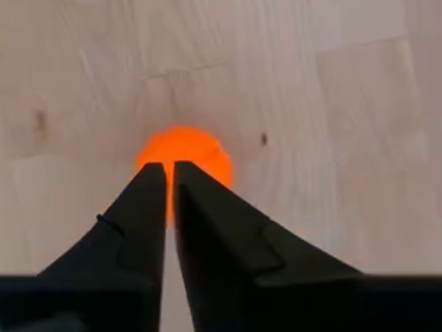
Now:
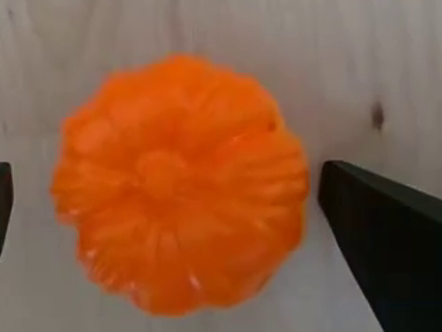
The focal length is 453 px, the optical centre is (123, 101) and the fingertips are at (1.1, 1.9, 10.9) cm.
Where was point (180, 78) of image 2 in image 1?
[181, 138]
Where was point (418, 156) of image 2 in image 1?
[283, 155]
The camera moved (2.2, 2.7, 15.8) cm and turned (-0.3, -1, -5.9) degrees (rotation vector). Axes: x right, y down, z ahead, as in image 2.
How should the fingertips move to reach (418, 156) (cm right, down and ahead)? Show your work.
Same point in image 1: (283, 155)
Lens distortion: small
With the camera's turn undone = (283, 155) rotated by (0.3, 1, 5.9) degrees = (285, 170)
Shift in x = 285 − 418 = -133 px
Pixels from centre = 285 − 123 = 162 px
Depth = (focal length × move right − pixels from centre × move ahead) / shift = (453 × 2.2 − 162 × 15.8) / (-133) = (996.6 − 2559.6) / (-133) = -1563 / (-133) = 11.8 cm
Right of the camera = (x − centre x) × depth / focal length = (418 − 123) × 11.8 / 453 = 7.7 cm
Down from the camera = (y − centre y) × depth / focal length = (156 − 101) × 11.8 / 453 = 1.4 cm
Offset = (right, down, depth) − fingertips = (7.7, 1.4, 11.8) − (1.1, 1.9, 10.9) = (6.6, -0.5, 0.9) cm
If I closed now, would that point be between the fingertips? no
